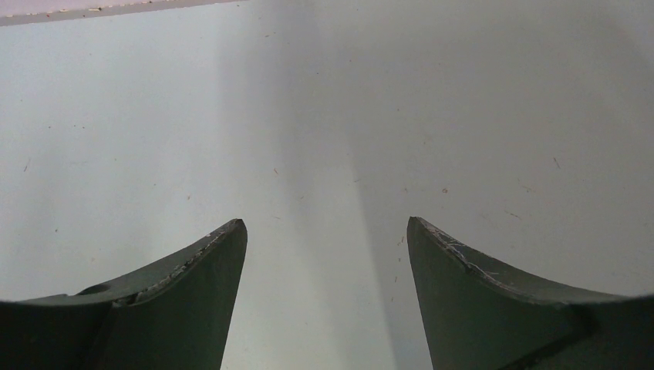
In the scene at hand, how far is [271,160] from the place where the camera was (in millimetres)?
295

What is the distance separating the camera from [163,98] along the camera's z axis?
0.321 meters

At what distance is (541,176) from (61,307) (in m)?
0.327

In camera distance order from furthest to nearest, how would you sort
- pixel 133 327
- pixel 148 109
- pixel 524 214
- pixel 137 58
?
pixel 137 58 → pixel 148 109 → pixel 524 214 → pixel 133 327

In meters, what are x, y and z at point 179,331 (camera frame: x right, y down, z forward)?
(-0.039, 0.037, 0.085)

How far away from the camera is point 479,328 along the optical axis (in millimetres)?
79

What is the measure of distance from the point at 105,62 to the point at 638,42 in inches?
21.61

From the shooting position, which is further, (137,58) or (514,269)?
(137,58)

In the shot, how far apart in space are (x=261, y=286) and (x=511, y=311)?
21.7cm

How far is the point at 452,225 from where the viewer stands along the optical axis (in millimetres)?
271

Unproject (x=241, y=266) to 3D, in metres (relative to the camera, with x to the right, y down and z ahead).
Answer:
(-0.038, 0.035, 0.144)

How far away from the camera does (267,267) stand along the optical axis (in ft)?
0.857

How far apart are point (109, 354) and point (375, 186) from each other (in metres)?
0.240

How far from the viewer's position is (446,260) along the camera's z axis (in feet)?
0.329

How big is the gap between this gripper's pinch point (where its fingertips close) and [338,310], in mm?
124

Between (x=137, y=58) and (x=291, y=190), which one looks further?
(x=137, y=58)

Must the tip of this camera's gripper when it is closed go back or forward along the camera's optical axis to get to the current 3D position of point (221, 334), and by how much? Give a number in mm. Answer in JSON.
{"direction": "back", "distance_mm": 33}

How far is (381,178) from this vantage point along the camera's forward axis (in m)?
0.287

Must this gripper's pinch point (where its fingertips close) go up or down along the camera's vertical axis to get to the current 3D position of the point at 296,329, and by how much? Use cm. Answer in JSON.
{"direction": "down", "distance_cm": 8.7}

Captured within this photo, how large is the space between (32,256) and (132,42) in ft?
0.745

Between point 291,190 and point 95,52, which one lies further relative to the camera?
point 95,52

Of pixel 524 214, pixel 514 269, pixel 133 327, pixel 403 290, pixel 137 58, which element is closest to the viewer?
pixel 133 327

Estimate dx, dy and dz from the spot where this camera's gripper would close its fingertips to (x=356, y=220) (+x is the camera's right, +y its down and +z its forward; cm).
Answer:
(2.4, 1.0, 12.5)

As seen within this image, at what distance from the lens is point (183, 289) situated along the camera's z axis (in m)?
0.086

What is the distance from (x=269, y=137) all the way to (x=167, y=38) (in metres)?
0.168

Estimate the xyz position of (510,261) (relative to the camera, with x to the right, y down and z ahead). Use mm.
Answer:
(142, 60, 260)

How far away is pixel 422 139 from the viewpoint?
11.84 inches
